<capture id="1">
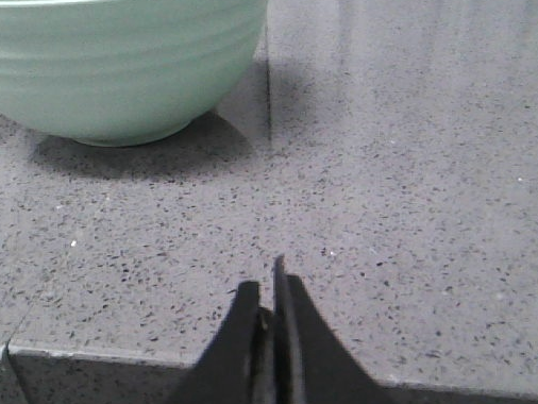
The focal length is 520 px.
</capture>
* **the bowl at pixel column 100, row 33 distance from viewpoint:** 9 inches.
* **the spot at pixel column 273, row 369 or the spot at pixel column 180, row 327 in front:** The spot at pixel column 273, row 369.
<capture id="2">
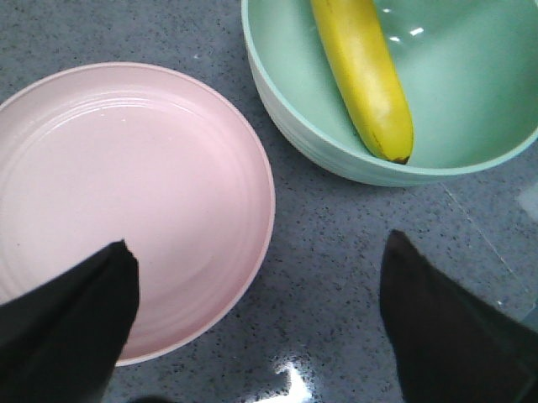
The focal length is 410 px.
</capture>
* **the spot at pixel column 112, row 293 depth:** 4 inches.
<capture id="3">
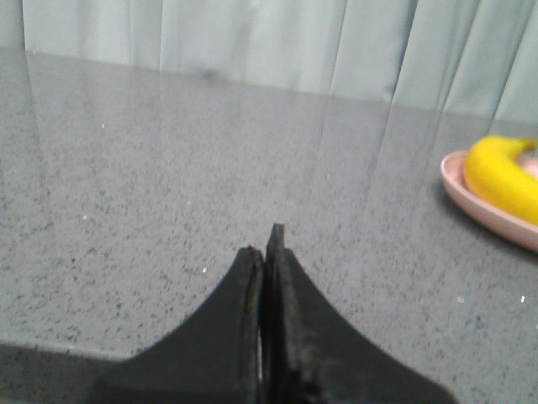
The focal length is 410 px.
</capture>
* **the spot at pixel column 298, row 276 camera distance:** 4 inches.
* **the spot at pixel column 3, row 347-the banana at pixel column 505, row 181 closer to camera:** The spot at pixel column 3, row 347.
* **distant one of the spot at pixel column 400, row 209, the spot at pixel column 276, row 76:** The spot at pixel column 276, row 76.
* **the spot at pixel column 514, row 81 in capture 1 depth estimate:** 15 inches.
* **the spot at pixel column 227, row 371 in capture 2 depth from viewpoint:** 10 inches.
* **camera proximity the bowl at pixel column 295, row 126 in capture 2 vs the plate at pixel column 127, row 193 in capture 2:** The bowl.
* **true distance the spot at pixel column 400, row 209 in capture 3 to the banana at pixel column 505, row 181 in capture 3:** 3 inches.
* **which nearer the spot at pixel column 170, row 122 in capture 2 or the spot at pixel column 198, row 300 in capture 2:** The spot at pixel column 198, row 300 in capture 2.
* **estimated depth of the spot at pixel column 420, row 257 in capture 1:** 9 inches.
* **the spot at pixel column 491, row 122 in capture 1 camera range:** 13 inches.
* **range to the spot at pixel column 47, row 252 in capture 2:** 10 inches.
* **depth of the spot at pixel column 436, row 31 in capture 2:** 12 inches.
